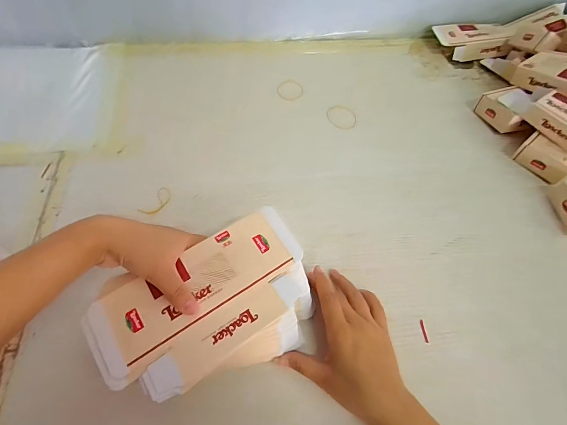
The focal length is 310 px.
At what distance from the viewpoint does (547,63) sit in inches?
20.21

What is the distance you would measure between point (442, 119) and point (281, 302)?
0.43 m

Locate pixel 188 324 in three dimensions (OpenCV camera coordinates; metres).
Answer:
(-0.084, 0.099, 0.272)

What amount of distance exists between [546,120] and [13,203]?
75.4cm

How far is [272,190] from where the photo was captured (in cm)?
44.9

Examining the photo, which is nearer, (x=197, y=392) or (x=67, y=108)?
(x=197, y=392)

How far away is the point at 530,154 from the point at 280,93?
0.40 meters

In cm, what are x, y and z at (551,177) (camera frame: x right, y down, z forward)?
(39.9, -5.3, 48.0)

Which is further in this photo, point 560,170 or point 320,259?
point 560,170

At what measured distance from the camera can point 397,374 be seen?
1.001ft

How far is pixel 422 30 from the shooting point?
64.5 cm

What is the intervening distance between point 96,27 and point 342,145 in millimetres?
498

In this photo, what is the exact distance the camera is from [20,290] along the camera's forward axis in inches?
8.15

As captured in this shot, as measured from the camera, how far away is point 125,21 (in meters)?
0.55

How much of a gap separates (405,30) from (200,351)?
0.70 meters

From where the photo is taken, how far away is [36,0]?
49.7cm

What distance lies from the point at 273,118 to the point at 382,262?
28.6cm

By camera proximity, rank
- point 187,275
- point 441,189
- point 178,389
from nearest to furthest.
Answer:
point 178,389 → point 187,275 → point 441,189

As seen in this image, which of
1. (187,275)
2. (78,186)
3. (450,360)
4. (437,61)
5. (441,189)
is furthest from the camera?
(437,61)

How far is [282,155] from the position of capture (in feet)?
1.59

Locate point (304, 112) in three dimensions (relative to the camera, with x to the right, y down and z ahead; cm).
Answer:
(3.5, -17.3, 52.7)

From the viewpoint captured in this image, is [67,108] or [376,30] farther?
[376,30]

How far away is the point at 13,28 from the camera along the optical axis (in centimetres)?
51.8
